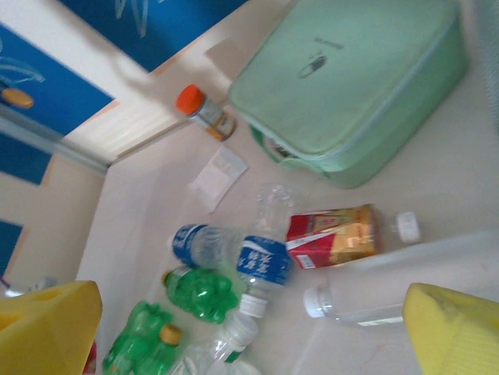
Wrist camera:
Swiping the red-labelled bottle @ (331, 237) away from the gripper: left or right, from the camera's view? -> Right
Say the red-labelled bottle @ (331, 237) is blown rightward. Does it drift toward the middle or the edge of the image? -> The edge
